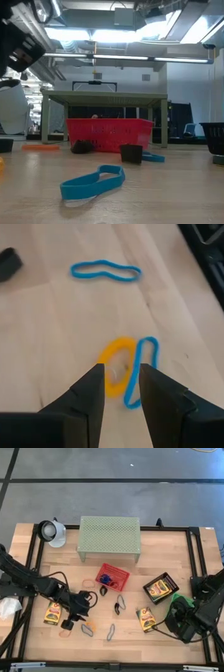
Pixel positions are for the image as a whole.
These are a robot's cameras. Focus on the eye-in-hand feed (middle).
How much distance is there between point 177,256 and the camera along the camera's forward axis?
261 millimetres

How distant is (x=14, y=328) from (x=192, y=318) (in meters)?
0.194

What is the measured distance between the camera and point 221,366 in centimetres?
22.8

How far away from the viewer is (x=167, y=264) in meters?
0.254

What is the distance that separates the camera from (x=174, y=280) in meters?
0.249

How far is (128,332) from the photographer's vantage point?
21.5 cm

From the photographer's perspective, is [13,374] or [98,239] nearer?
[13,374]

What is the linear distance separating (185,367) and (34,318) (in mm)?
165

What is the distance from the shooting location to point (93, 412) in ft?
0.213

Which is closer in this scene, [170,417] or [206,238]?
[170,417]

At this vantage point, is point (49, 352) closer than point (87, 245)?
Yes

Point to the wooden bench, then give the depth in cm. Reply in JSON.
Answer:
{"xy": [26, 330], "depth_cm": 19.3}

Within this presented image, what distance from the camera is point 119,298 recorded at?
22.5cm

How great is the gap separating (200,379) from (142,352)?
70 millimetres

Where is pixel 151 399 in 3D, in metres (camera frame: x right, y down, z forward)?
(0.017, 0.027, 0.085)

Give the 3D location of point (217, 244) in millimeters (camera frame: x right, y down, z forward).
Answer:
(129, -111, 250)

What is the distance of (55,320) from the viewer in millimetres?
202

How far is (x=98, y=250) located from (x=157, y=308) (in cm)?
9.7
